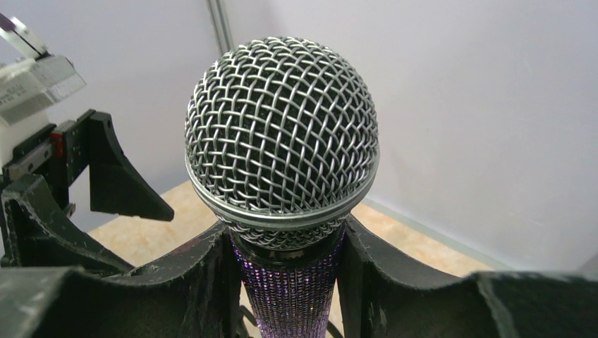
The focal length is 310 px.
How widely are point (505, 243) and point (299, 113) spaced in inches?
21.79

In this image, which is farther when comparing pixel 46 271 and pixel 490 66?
pixel 490 66

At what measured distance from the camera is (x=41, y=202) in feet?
0.596

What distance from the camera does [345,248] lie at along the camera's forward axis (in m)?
0.108

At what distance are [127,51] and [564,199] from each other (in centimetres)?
82.5

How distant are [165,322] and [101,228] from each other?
0.766m

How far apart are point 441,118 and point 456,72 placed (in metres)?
0.074

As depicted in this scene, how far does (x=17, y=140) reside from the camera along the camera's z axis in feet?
0.649

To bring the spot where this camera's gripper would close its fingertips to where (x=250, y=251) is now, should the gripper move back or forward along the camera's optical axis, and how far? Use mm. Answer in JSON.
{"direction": "back", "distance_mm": 52}

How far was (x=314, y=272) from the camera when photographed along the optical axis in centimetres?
10.4

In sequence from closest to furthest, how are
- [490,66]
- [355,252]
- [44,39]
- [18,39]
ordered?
[355,252] → [18,39] → [490,66] → [44,39]

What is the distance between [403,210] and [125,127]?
0.648 metres

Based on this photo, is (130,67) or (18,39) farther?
(130,67)

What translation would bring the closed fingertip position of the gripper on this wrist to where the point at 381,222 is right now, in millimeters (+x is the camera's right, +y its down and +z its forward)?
(165, 80, 449)

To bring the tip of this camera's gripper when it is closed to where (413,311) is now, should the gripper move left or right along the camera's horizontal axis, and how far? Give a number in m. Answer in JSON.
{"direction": "right", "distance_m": 0.023}

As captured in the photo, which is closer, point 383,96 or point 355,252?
point 355,252

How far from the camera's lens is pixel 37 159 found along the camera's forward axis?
0.681ft

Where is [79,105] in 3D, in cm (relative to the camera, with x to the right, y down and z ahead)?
(-45.9, -13.7, 62.9)

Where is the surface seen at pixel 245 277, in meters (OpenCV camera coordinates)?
(-0.020, 0.040, 0.113)

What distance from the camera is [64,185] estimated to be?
0.246 m

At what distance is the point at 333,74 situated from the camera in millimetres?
74

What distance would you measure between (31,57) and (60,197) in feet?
0.406

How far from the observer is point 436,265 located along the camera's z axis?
0.501 m

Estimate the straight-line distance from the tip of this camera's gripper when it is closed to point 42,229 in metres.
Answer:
0.156

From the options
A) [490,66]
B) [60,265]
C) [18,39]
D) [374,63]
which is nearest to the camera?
[18,39]

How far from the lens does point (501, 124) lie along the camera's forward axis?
16.38 inches

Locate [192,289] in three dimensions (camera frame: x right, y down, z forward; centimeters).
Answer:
(-2.3, 2.6, 6.5)
